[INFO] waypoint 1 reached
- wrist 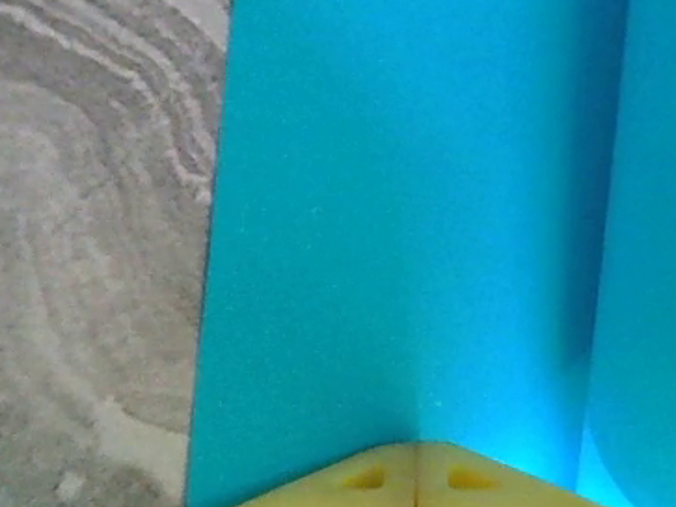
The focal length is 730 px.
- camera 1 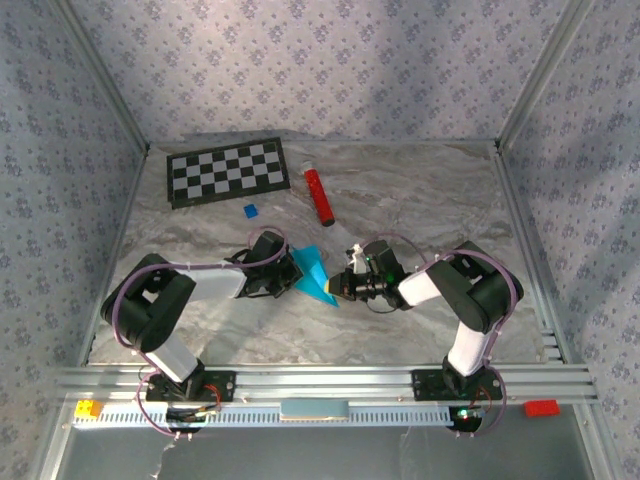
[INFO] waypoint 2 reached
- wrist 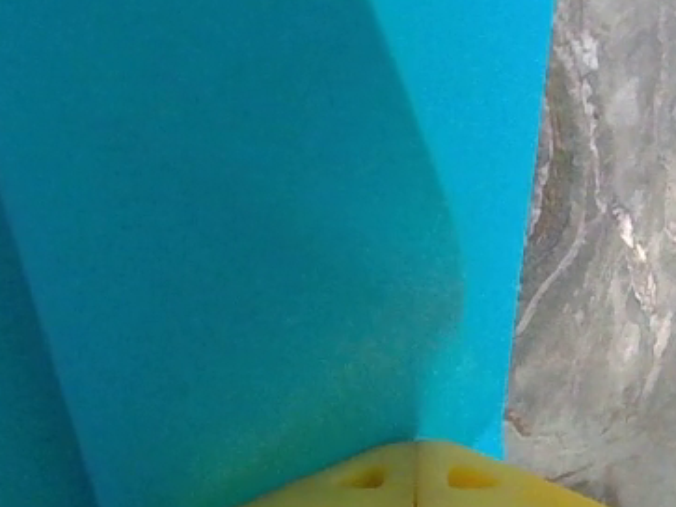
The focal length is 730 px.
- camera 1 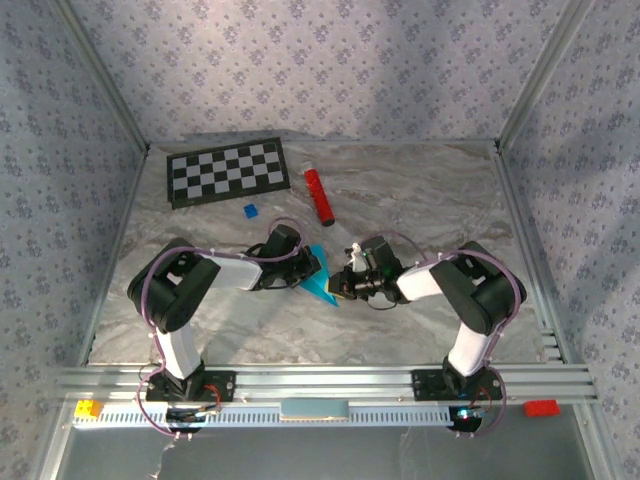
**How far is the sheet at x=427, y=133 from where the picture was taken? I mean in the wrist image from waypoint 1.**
Approximately 7.4 cm.

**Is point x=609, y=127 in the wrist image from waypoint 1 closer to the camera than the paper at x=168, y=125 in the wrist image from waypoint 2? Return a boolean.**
False

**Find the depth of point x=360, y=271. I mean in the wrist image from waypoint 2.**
Approximately 7.8 cm.

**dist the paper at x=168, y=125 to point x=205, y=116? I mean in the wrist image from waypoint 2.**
Approximately 0.3 cm.

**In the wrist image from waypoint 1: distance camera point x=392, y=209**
Approximately 7.6 cm.

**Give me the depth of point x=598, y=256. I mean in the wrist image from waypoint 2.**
Approximately 11.5 cm.

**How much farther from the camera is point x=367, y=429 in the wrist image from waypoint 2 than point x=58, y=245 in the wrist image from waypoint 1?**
2.6 cm.

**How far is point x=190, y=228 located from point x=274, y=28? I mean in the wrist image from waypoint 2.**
Approximately 1.9 cm.

